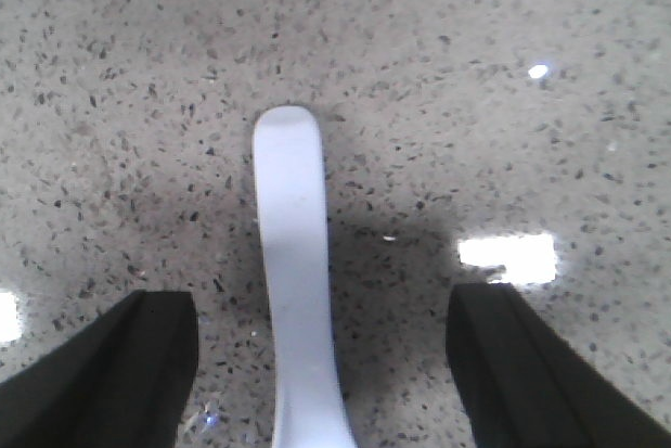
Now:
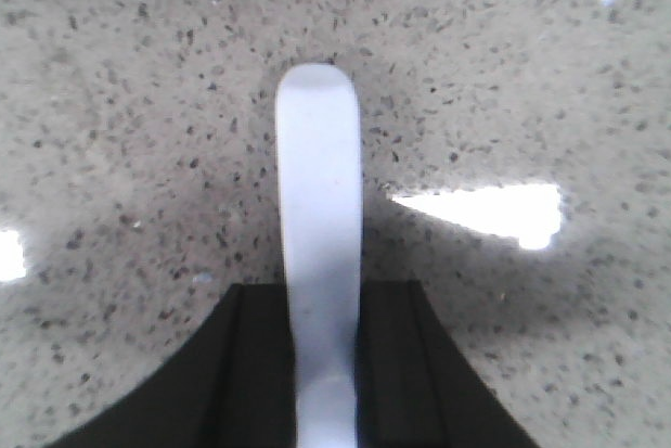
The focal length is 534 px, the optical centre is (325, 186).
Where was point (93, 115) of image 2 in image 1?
[107, 178]
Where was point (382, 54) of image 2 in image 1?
[353, 120]
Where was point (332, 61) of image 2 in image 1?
hidden
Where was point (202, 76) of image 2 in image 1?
[201, 142]
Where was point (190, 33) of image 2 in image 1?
[191, 106]
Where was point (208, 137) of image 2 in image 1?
[206, 193]
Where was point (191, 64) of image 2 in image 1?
[192, 132]
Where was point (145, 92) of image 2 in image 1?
[153, 157]
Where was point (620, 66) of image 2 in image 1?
[555, 125]
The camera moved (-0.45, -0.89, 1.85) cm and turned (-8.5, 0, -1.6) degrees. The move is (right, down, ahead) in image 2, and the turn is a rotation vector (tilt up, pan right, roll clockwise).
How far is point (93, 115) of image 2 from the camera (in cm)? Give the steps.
In image 1: (107, 178)
Lens distortion: small
Corrected for the turn = (107, 178) rotated by (8.5, 0, 1.6) degrees = (105, 92)
Parallax in y = 92 - 115 = -23 px
Pixels from centre = 92 - 186 = -94 px
Depth = (focal length · move down - pixels from centre · move ahead) / parallax = (534 · (-0.89) - (-94) · 1.85) / (-23) = (-475.26 - (-173.9)) / (-23) = -301.36 / (-23) = 13.1 cm
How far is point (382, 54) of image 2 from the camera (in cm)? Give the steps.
In image 1: (353, 120)
Lens distortion: small
Corrected for the turn = (353, 120) rotated by (8.5, 0, 1.6) degrees = (357, 38)
Parallax in x = 357 - 382 = -25 px
Pixels from centre = 357 - 325 = 32 px
Depth = (focal length · move right - pixels from centre · move ahead) / parallax = (534 · (-0.45) - 32 · 1.85) / (-25) = (-240.3 - 59.2) / (-25) = -299.5 / (-25) = 12.0 cm
